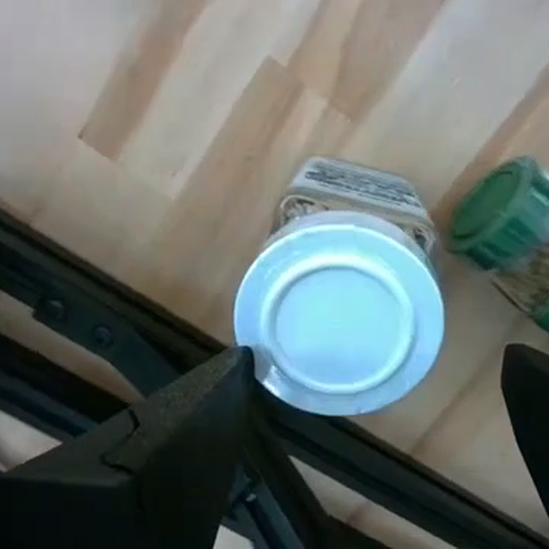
Query: Suppose the robot spins its wrist half a turn around the camera's viewing axis. Would the black frame rail at 31,272 then appear left or right of the white lid at 337,311?
Result: Right
Query: For someone facing the camera, would it be right to tell them the black frame rail at 31,272 is on their right compared to the white lid at 337,311?
Result: Yes
Query: Rebuilding this photo as paper cutout layers, should the white lid at 337,311 be placed behind the black frame rail at 31,272?
Result: No
Query: Someone says the white lid at 337,311 is nearer to the camera than the black frame rail at 31,272. Are they right?
Result: Yes
